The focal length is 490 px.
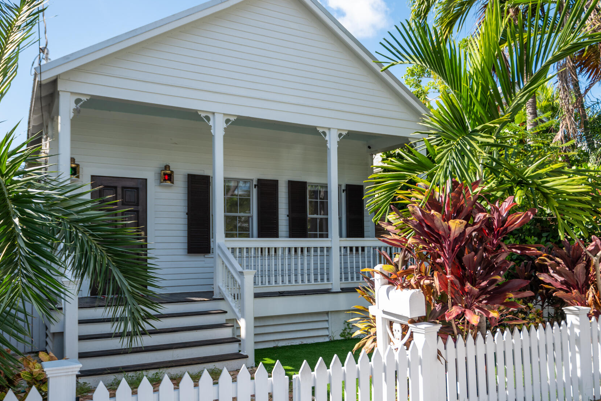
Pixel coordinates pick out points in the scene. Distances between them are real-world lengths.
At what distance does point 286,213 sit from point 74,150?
418 centimetres

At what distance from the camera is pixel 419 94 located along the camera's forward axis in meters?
23.4

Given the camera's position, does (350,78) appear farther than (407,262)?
Yes

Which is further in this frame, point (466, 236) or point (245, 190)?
point (245, 190)

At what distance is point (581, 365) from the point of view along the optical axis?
4.42 meters

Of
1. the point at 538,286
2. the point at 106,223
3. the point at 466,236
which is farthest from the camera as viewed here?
the point at 538,286

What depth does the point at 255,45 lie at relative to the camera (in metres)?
8.32

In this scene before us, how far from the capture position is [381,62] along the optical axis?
9.42 metres

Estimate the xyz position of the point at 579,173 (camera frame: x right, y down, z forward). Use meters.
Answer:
(2.78, -0.27, 4.85)

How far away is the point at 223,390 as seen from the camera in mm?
2889

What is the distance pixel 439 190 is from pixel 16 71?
10.6 ft

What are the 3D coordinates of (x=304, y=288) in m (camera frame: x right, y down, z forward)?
(0.07, 1.53, 8.40)

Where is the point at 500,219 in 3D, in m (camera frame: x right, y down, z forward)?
(1.72, 0.17, 4.18)

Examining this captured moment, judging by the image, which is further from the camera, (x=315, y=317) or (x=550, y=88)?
(x=550, y=88)

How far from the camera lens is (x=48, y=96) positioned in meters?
7.76

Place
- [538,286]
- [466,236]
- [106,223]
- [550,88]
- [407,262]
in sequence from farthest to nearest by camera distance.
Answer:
[550,88] → [538,286] → [407,262] → [466,236] → [106,223]

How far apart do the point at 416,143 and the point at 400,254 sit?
15.0ft

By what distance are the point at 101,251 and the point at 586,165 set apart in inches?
291

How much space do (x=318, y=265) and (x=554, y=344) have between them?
4.66 m

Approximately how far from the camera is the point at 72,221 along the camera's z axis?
280 centimetres

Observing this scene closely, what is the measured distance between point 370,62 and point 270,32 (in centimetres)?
196

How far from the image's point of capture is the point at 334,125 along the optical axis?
880cm

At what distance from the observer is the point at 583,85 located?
39.2ft
